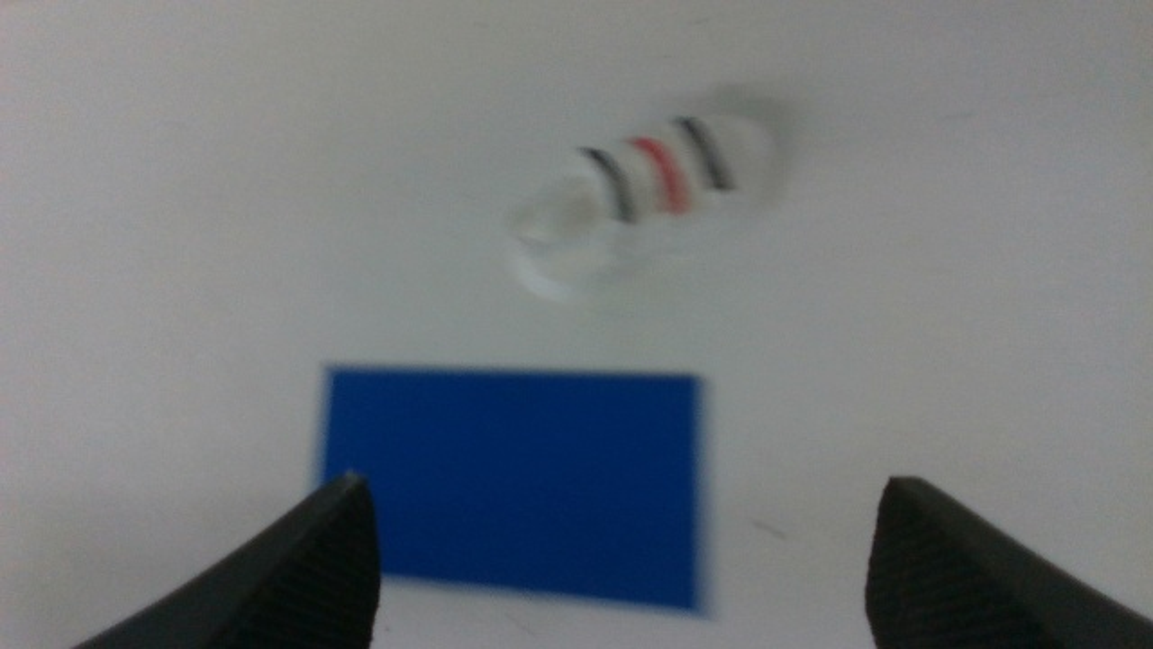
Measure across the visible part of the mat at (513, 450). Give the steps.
Actual size ≈ 10.1 cm
Edge pixels: (510, 590), (516, 372)
Apparent size = √((516 − 510)² + (590 − 372)²) = 218 px
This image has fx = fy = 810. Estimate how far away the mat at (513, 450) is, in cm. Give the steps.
Distance from the camera = focal length × actual size ÷ apparent size = 810 × 10.1 ÷ 218 = 37.5 cm
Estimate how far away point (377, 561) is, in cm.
11.7
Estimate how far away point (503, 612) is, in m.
0.372
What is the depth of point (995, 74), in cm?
36.0
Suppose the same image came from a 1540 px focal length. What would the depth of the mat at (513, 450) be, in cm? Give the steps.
Distance from the camera = focal length × actual size ÷ apparent size = 1540 × 10.1 ÷ 218 = 71.3 cm
